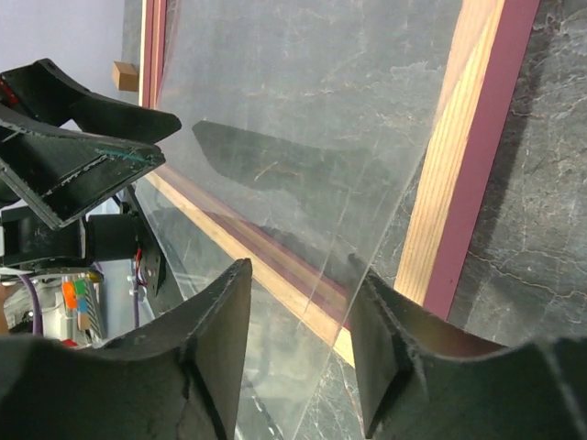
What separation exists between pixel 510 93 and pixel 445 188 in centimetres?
3.9

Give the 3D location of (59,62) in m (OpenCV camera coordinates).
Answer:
(-0.388, -0.261, 0.662)

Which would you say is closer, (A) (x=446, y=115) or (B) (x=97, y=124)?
(A) (x=446, y=115)

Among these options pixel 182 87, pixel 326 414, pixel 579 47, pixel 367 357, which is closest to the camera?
pixel 367 357

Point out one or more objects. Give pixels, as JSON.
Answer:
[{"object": "clear pane", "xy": [327, 110]}]

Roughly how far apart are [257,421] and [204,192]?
0.200 m

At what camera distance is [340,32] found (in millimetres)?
208

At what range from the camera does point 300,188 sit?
244mm

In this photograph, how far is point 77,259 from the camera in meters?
0.475

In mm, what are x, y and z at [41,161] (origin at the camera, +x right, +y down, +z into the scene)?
(-162, -38, 257)

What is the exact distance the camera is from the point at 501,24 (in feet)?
0.411

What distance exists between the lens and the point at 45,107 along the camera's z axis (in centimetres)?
31.6

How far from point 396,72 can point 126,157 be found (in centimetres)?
18.3

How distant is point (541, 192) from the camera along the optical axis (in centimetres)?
13.0

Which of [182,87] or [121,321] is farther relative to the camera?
[121,321]

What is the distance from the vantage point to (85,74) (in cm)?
68.9

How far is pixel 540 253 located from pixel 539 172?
27 millimetres

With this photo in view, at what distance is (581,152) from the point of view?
120mm
